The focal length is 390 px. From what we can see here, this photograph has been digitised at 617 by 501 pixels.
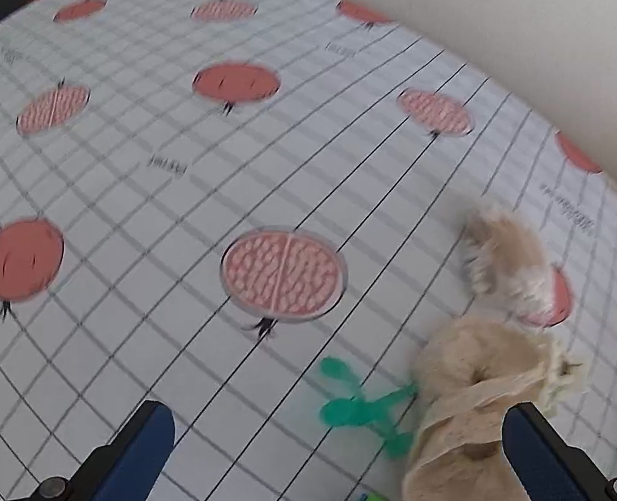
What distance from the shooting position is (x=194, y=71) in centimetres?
31.1

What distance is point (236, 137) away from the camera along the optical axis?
277mm

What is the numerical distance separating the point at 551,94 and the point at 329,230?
363 millimetres

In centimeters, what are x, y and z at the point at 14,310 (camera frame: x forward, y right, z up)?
(19.2, -18.6, -3.1)

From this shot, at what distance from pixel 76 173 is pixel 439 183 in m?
0.272

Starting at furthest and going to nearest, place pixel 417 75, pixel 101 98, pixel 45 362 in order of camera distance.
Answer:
1. pixel 417 75
2. pixel 101 98
3. pixel 45 362

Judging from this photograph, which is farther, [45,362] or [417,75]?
[417,75]

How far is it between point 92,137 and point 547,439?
1.067 feet

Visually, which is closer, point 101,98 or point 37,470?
point 37,470

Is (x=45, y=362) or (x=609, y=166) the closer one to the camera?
(x=45, y=362)

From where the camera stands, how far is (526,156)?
0.325 metres

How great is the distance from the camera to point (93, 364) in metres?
0.187

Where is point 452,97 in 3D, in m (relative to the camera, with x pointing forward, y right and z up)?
(0.346, 0.138, 0.155)

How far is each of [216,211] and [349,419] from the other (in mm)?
149

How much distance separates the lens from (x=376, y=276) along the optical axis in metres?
0.238

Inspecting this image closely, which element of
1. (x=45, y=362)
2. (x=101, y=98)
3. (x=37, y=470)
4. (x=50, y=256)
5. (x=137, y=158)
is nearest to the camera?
(x=37, y=470)

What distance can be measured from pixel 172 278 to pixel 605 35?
0.490m

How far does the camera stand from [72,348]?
18.9 centimetres

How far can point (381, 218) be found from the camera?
25.9 centimetres

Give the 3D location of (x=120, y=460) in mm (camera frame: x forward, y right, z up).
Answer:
(70, -43, -45)

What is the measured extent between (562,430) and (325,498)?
16.7cm

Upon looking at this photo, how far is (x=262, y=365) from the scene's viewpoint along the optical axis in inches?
7.95

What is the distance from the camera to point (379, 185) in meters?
0.273
